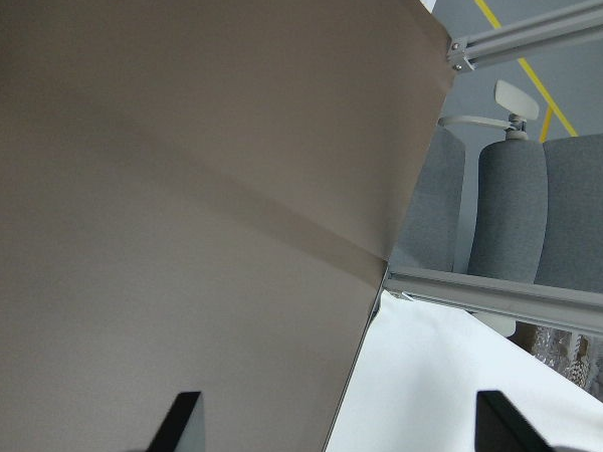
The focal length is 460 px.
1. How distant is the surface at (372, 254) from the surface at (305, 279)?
3.8 in
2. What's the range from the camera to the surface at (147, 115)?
14.6 in
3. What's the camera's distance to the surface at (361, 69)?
19.8 in
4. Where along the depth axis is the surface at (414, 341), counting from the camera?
23.6 in
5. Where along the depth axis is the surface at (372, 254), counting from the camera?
20.8 in
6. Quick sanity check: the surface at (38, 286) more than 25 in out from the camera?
nope
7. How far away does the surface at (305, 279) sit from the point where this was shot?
18.6 in
